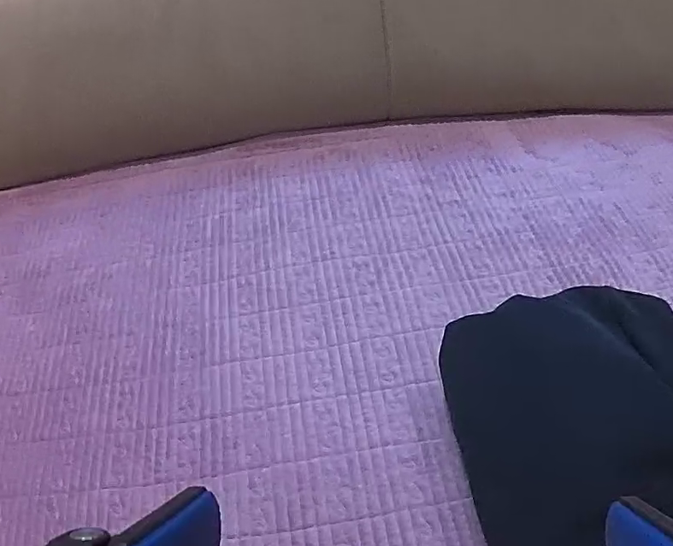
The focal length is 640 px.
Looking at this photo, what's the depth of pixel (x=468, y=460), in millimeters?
Looks like 471 millimeters.

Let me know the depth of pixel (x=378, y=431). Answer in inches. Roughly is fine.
I'd say 22 inches.

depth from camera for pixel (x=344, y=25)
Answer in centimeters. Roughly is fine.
That's 85 centimeters.

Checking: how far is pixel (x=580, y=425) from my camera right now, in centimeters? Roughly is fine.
I'd estimate 47 centimeters.

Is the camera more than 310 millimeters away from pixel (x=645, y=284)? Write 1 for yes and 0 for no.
1

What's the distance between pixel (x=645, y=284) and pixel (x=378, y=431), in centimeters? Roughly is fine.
Close to 34 centimeters.

